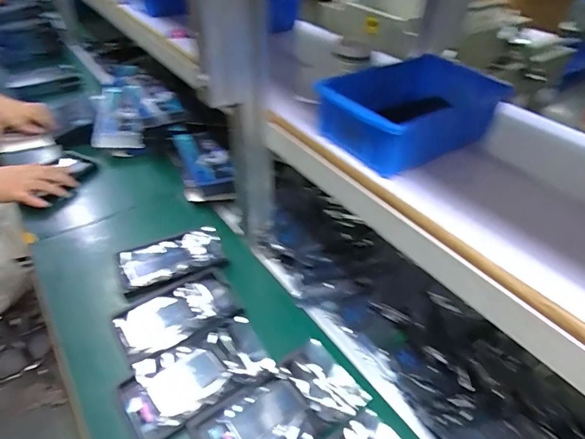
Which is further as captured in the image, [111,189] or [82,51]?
[82,51]

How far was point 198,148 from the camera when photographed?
79.9 centimetres

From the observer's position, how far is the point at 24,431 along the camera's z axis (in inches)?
45.18

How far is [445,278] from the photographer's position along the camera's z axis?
0.420m

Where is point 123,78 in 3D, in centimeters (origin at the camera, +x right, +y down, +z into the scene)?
(-40.5, -33.7, 96.9)

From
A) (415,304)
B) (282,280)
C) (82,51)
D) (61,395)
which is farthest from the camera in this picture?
(82,51)

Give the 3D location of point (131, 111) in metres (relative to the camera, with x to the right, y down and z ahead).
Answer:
(-0.341, -0.229, 0.858)

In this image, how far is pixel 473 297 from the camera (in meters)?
0.406

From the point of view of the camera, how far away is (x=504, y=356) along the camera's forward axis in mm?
455

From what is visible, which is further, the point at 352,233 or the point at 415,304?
the point at 352,233

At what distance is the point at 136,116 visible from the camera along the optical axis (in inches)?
33.64

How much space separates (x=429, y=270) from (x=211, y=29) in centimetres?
34.9

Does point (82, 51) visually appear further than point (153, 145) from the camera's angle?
Yes

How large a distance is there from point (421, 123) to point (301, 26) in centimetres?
55.6

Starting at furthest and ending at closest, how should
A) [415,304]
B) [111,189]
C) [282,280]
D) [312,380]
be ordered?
[111,189] > [282,280] > [415,304] > [312,380]

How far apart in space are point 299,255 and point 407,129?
0.285 m

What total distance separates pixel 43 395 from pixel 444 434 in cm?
116.5

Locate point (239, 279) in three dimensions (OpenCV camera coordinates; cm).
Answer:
(-8.9, 10.0, 67.5)

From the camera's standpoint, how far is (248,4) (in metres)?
0.440

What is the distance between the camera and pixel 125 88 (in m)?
0.908

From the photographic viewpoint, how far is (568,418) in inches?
16.76

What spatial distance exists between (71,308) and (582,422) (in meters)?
0.628

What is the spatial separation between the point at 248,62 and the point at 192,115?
13.87 inches
